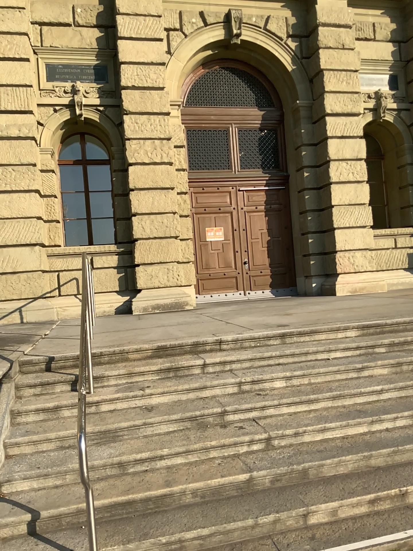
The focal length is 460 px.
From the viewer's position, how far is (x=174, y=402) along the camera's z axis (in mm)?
3814

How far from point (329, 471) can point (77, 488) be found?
173 centimetres

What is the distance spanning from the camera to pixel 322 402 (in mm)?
3928

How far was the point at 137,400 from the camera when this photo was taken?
380cm

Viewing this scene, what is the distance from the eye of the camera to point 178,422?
3609 mm

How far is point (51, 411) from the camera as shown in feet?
12.1

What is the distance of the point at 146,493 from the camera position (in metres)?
2.97

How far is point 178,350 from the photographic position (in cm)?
445

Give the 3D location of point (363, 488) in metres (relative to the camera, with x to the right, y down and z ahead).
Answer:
(1.07, 1.48, 3.07)

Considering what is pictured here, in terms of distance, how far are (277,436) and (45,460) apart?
1711mm

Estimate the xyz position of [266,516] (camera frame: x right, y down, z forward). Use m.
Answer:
(0.38, 1.54, 2.83)

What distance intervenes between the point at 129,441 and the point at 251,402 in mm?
1074

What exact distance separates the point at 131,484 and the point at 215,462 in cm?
60

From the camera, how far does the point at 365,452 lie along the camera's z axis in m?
3.40

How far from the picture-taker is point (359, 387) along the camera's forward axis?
165 inches

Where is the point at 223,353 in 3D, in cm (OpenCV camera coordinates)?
(18, 83, 450)
